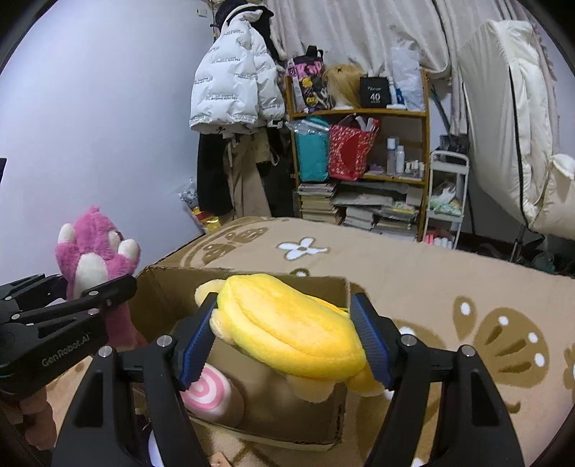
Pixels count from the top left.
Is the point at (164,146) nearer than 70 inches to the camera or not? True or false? True.
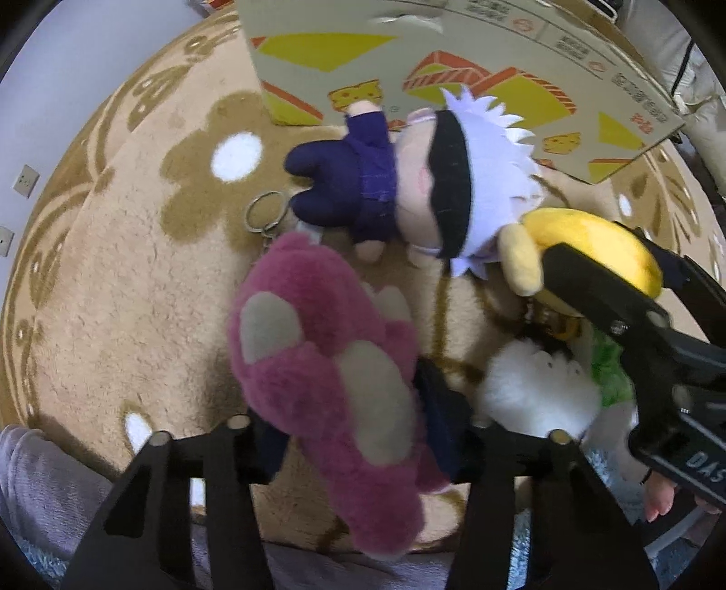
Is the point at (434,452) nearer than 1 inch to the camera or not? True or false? False.
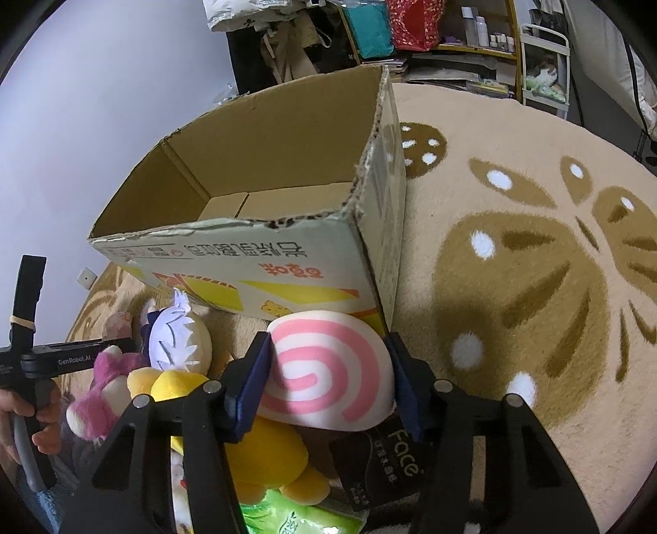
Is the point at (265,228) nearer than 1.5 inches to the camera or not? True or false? False.
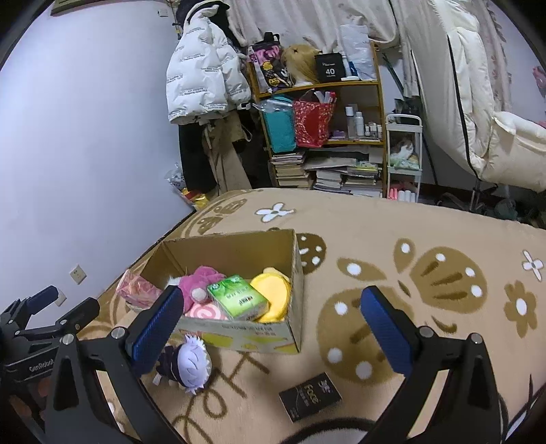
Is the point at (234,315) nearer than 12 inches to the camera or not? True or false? True.
